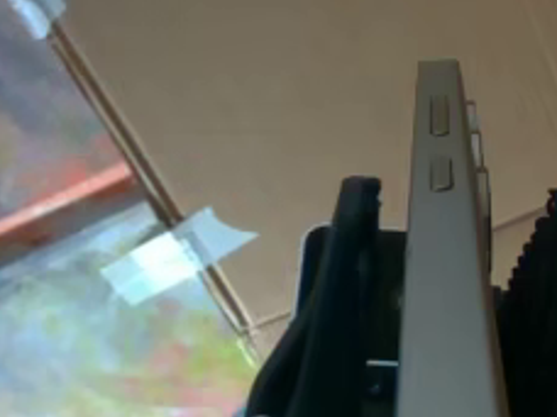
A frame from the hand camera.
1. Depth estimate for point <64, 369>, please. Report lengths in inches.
In this image, the depth of point <64, 369> is roughly 34.5 inches.
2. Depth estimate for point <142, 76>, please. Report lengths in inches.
In this image, the depth of point <142, 76> is roughly 29.4 inches.
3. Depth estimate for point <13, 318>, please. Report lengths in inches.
In this image, the depth of point <13, 318> is roughly 34.0 inches.
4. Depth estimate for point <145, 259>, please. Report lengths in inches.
In this image, the depth of point <145, 259> is roughly 31.8 inches.
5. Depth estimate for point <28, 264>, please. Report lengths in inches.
In this image, the depth of point <28, 264> is roughly 33.0 inches.
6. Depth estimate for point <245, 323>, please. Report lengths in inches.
In this image, the depth of point <245, 323> is roughly 31.9 inches.
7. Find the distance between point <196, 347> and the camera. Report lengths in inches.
The photo places point <196, 347> at a depth of 32.8 inches.
